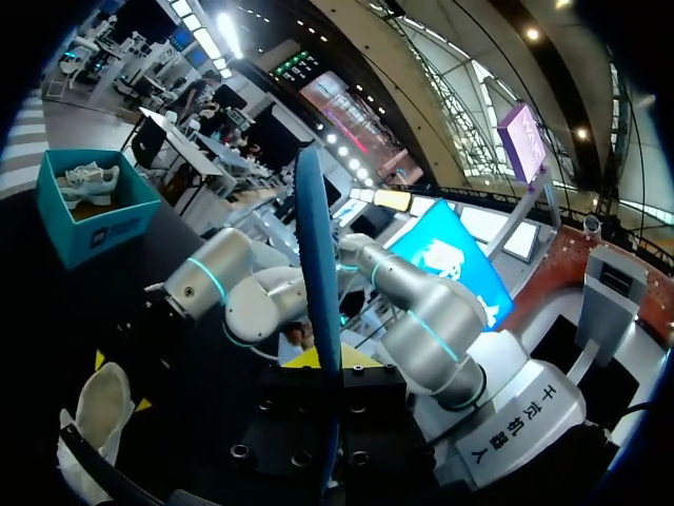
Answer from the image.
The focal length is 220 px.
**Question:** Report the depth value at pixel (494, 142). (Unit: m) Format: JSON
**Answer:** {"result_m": 3.81}

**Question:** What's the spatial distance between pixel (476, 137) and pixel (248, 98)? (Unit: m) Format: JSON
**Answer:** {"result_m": 6.39}

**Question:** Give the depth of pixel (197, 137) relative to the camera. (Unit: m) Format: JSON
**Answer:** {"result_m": 2.21}

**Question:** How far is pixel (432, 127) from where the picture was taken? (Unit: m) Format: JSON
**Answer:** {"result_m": 4.53}

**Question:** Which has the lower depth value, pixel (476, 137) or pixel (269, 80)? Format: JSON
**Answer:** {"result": "pixel (476, 137)"}

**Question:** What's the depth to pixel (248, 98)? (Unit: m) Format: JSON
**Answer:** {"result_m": 5.06}

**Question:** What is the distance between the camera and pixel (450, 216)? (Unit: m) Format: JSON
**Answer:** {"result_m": 1.25}

